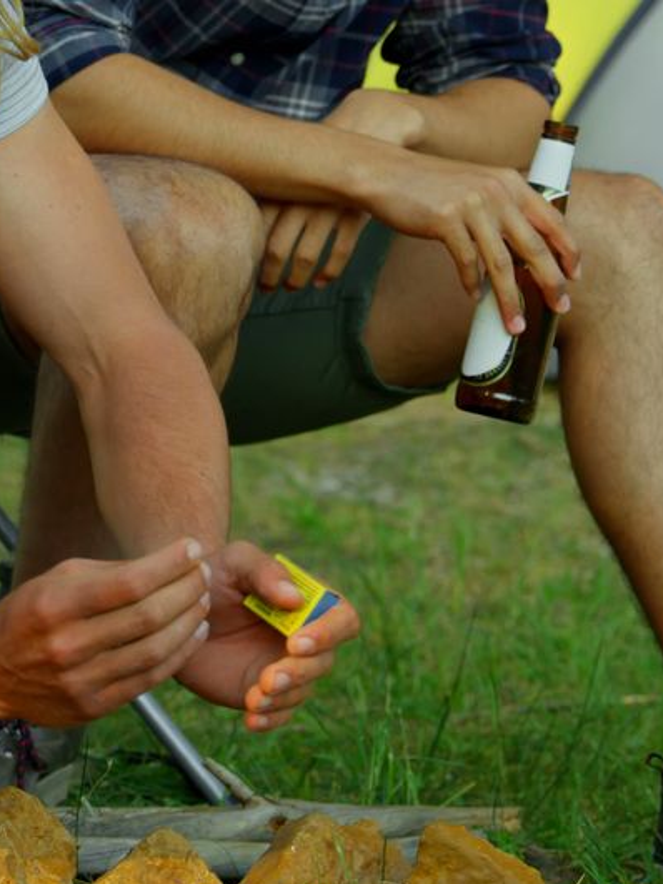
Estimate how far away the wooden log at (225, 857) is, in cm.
241.2
